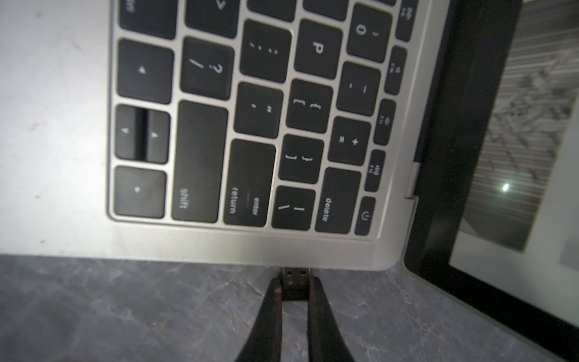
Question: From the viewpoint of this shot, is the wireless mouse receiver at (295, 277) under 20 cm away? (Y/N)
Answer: Y.

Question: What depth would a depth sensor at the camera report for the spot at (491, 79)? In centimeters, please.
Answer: Around 7.4 cm.

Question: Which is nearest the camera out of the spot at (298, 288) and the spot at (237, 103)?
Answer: That would be the spot at (237, 103).

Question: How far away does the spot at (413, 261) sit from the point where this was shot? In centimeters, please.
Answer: 9.0 cm from the camera.

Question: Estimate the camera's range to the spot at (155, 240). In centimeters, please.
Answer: Looks like 7.4 cm.

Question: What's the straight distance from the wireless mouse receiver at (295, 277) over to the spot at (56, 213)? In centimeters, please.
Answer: Roughly 8.9 cm.

